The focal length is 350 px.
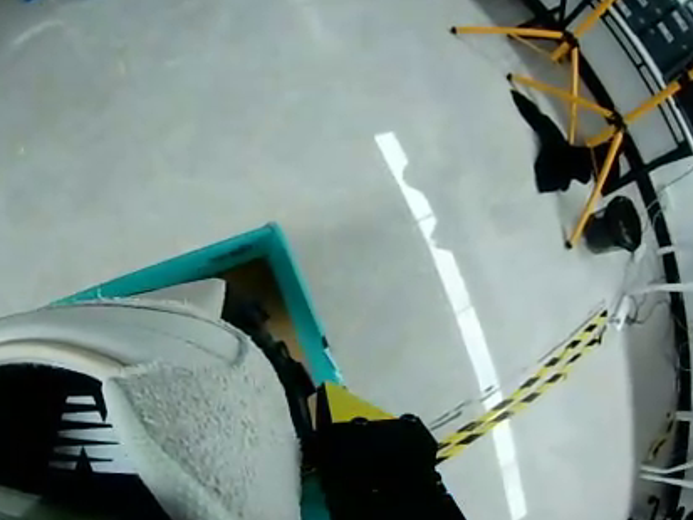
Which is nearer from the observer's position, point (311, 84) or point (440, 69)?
point (311, 84)

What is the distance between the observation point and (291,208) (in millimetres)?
1234

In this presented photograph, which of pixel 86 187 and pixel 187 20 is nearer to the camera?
pixel 86 187

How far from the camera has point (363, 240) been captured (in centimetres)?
128.0

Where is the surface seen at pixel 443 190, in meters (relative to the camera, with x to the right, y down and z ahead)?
(0.404, -0.282, 1.406)

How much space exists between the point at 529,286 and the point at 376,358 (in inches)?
30.73

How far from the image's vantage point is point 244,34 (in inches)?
52.24

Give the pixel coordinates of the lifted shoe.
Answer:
(74,433)

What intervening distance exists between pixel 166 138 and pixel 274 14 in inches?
32.89

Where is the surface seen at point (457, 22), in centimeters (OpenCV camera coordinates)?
(70.0, -136.5, 166.8)

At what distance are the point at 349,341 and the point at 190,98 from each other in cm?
112.2

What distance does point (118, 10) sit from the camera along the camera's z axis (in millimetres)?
1209

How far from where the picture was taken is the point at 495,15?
179.4 cm

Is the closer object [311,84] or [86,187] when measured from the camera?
[86,187]

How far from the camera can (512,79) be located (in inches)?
65.86

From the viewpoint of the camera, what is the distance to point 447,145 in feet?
4.775

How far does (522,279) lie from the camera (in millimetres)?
1436

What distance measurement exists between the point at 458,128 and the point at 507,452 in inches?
57.47

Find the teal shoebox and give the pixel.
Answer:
(292,307)
